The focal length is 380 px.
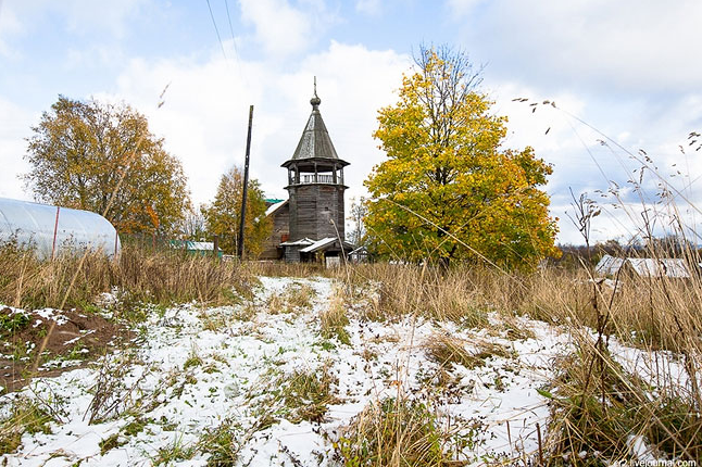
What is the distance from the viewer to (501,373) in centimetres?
311

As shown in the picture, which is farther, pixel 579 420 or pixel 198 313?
pixel 198 313

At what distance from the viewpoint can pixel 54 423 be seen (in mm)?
2433

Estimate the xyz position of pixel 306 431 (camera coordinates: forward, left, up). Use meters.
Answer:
(2.35, 0.27, -1.22)

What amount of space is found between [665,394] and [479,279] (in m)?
6.92

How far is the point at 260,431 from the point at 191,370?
4.78 ft

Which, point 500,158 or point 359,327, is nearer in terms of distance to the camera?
point 359,327

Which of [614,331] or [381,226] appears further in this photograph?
[381,226]

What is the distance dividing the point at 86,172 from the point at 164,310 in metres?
22.3

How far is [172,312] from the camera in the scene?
5.87m

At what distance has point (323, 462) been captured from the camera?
6.78 ft

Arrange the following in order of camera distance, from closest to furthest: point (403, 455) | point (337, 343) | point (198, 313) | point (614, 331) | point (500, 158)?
point (403, 455)
point (614, 331)
point (337, 343)
point (198, 313)
point (500, 158)

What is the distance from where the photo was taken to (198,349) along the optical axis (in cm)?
403

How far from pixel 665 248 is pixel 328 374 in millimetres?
2723

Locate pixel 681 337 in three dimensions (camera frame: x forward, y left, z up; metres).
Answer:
(2.01, -1.74, -0.55)

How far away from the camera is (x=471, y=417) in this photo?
2.39 metres

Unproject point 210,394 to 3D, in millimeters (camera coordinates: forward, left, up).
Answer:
(3002, 1109, -1272)

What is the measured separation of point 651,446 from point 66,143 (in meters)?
30.0

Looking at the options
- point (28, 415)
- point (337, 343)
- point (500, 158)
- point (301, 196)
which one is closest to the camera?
point (28, 415)

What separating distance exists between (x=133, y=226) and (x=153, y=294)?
2131 centimetres

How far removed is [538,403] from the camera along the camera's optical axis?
2417mm

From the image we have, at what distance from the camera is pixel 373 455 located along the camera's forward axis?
1955 mm

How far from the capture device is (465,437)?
2.12m
